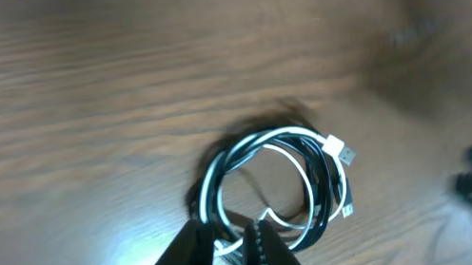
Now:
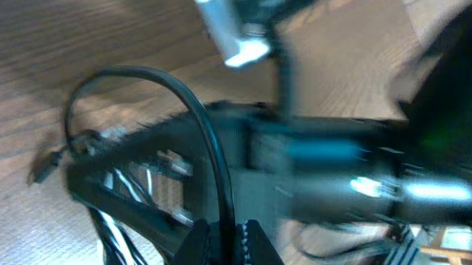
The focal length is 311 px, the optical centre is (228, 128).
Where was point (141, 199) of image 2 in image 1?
moved
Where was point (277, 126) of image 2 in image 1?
moved
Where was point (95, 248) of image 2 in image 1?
hidden
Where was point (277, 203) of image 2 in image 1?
moved
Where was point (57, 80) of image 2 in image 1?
[247, 65]
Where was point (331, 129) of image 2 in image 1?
moved
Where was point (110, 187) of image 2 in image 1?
moved
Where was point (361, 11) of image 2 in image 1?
out of view
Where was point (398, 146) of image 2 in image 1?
out of view
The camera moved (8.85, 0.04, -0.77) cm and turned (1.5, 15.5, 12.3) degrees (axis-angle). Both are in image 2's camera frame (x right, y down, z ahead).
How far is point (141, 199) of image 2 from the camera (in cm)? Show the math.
Match in image 1: it moved, so can't triangulate
Depth ≈ 13.9 cm
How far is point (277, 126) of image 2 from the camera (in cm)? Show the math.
Match in image 1: it moved, so can't triangulate
Depth ≈ 12.5 cm
